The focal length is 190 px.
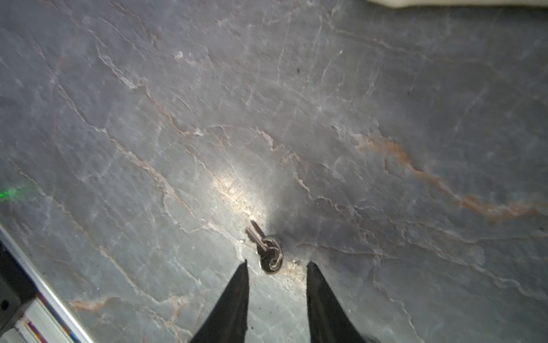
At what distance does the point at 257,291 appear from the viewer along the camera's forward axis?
0.12 metres

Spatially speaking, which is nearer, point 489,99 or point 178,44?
point 489,99

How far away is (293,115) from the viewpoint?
10.7cm

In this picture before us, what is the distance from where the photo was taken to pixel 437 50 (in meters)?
0.09

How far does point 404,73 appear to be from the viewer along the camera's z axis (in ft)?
0.32

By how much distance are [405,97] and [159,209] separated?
15.9cm

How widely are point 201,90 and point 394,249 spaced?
139 millimetres

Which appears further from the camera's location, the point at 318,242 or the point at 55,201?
the point at 55,201

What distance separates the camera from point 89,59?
0.12 meters

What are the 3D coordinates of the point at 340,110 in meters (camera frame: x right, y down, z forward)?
(0.034, -0.028, 0.103)

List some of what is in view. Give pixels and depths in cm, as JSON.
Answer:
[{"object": "key", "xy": [257, 236], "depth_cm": 11.8}, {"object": "bench", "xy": [385, 88], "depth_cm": 9.8}]

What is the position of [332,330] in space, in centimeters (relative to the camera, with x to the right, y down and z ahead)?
(1.9, 5.4, 6.7)

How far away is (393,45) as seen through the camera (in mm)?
96

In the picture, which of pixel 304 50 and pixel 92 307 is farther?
pixel 92 307

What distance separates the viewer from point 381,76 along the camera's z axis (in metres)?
0.10

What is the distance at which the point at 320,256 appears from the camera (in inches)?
4.46

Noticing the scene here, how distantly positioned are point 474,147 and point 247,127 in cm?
11.7

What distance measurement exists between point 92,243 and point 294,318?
152mm
